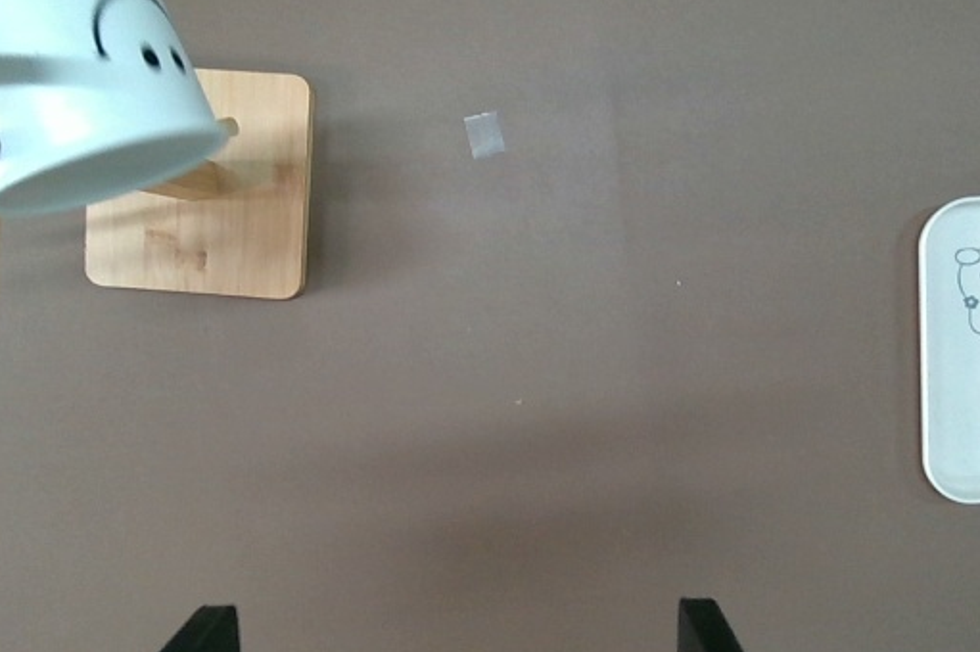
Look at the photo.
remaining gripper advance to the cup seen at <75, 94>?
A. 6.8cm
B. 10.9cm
B

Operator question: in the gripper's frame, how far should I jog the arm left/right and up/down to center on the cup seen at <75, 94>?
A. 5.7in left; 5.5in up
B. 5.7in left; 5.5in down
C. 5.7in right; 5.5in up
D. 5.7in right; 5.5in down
A

